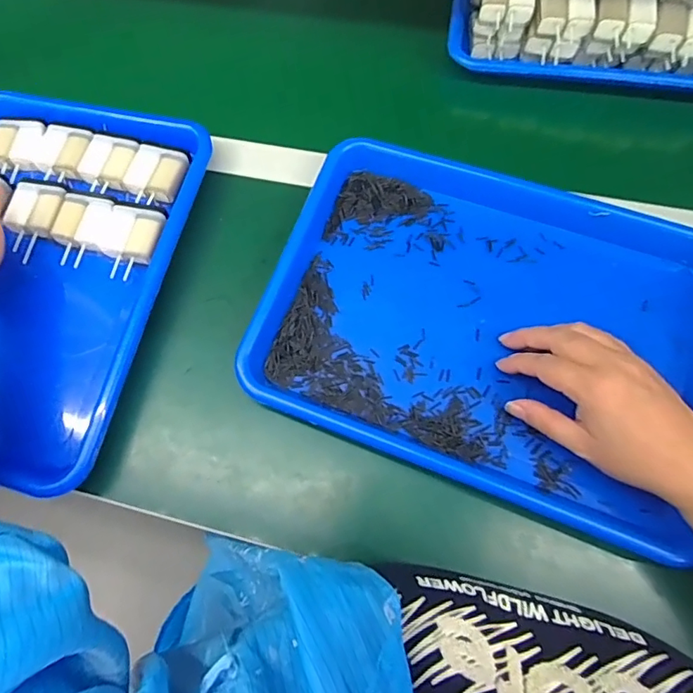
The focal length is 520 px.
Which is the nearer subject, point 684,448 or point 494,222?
point 684,448

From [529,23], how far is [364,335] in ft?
1.093

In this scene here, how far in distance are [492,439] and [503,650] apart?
5.60 inches

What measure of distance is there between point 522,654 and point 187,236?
372 millimetres

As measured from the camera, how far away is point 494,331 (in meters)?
0.424

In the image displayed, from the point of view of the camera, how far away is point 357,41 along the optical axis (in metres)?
0.596

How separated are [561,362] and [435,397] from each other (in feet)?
0.296

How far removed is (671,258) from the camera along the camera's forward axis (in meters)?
0.436

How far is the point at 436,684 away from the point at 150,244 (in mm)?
346

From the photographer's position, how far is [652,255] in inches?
17.17

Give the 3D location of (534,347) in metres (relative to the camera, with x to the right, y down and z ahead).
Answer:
(0.132, -0.002, 0.389)

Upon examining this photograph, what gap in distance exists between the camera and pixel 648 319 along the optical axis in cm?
43.4

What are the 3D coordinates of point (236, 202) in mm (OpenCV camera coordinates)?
(-101, -134, 453)

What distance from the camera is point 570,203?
43.4 cm

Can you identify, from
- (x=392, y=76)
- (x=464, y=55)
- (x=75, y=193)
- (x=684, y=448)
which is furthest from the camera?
(x=392, y=76)

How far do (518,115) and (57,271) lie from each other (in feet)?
1.612

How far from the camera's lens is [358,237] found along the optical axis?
1.448 feet

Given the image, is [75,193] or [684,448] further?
[75,193]

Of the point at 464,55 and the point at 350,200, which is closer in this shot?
the point at 350,200

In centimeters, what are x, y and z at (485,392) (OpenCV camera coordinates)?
(10.2, 3.1, 40.6)

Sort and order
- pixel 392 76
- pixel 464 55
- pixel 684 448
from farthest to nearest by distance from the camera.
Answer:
pixel 392 76 > pixel 464 55 > pixel 684 448

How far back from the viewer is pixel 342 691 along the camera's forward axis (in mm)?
226

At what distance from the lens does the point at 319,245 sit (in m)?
0.438
